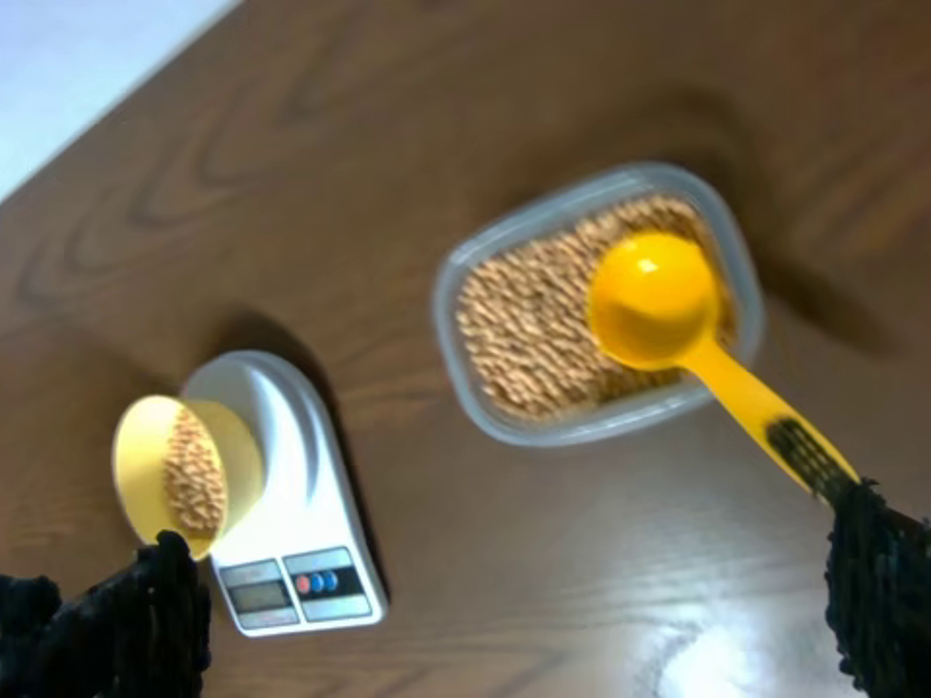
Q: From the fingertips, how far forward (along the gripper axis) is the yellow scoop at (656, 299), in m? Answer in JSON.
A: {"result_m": 0.222}
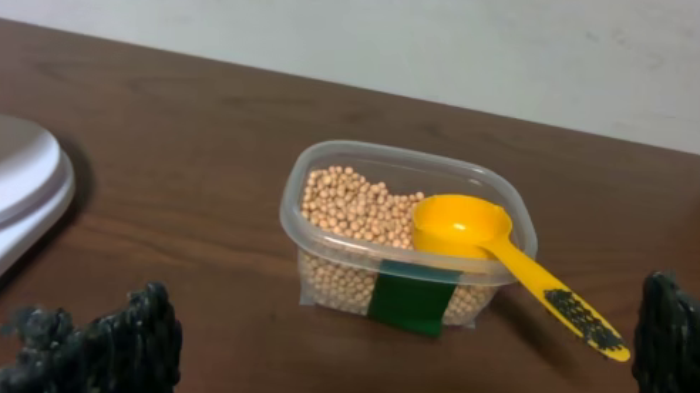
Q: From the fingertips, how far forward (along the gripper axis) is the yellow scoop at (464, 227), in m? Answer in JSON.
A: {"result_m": 0.181}
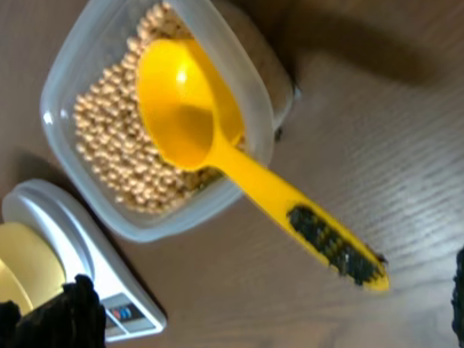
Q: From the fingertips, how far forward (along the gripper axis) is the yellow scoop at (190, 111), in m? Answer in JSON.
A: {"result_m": 0.125}
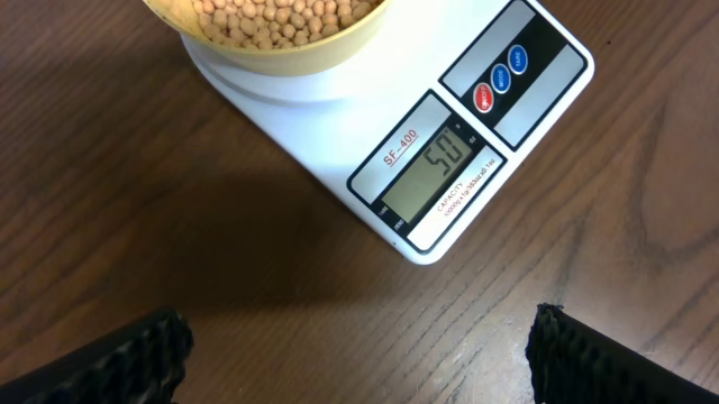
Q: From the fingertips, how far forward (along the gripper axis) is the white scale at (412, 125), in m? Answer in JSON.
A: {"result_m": 0.110}
